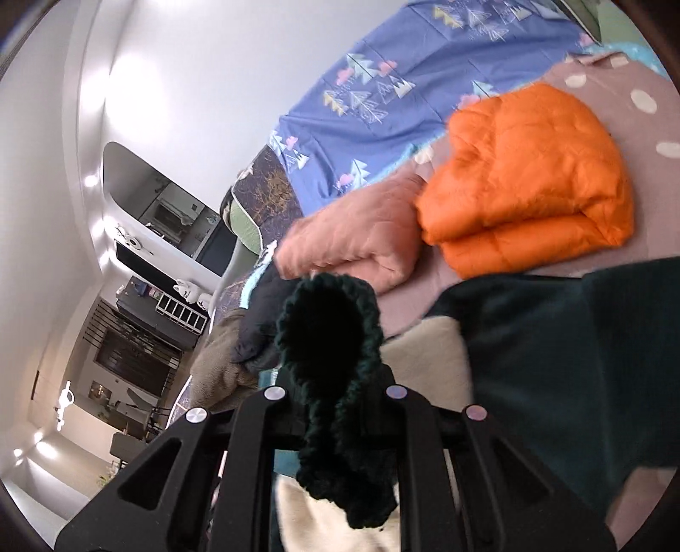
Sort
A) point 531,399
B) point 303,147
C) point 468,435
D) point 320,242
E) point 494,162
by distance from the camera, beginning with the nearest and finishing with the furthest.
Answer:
point 468,435 < point 531,399 < point 494,162 < point 320,242 < point 303,147

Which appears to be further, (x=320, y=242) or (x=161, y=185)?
(x=161, y=185)

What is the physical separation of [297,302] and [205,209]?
416.1 cm

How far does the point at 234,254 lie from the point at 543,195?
1.744 metres

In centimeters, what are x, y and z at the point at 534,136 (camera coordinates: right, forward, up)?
(19.7, 17.8, 14.2)

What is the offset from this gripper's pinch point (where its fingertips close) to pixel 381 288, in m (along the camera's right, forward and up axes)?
(0.064, 0.258, 0.020)

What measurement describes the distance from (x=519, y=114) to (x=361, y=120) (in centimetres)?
82.8

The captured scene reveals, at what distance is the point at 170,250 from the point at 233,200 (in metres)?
1.905

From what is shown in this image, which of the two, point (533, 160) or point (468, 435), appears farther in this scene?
point (533, 160)

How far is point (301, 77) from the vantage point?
0.965 m

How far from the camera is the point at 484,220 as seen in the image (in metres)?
0.207

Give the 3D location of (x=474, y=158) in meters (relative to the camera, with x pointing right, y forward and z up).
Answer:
(0.149, 0.237, 0.131)

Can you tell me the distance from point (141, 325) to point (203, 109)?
13.243ft

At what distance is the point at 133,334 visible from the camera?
4048 mm

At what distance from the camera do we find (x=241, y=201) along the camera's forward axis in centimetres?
147.9

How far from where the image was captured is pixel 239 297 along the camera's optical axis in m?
1.030

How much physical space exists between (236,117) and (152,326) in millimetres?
3929

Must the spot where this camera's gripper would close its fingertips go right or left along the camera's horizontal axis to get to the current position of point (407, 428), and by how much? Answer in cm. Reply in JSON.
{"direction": "right", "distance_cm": 1.9}

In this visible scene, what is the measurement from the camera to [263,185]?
4.393 feet

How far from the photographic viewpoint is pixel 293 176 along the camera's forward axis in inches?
46.68

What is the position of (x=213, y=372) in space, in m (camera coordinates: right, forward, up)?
(-0.329, 0.600, -0.249)

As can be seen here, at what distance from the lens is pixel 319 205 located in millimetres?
1121

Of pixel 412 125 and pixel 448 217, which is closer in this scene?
pixel 448 217

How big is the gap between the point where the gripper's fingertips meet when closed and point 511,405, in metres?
0.170

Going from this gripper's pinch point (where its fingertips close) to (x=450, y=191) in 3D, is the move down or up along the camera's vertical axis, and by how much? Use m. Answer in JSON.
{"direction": "up", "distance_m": 0.121}

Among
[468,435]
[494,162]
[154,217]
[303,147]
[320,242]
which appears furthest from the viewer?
[154,217]

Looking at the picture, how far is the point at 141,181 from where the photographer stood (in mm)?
2886
